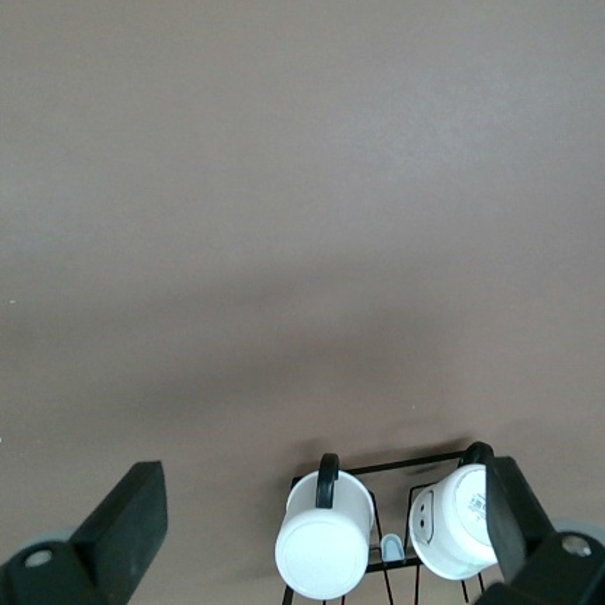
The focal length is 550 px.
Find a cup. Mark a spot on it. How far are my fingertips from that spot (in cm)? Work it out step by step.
Where the fingertips would meet: pixel (327, 468), depth ~ 16.4 cm
Cup: pixel (329, 513), depth ~ 51.2 cm
Forward = object depth - fingertip depth = 51.2 - 16.4 = 34.8 cm
Right of the fingertips ~ -2.1 cm
Down from the fingertips ~ 17.0 cm
Distance = sqrt(forward**2 + right**2 + down**2) = sqrt(34.8**2 + (-2.1)**2 + 17.0**2) = 38.8 cm
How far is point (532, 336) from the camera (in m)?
0.615
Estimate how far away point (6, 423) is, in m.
0.643
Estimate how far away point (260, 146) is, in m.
0.591
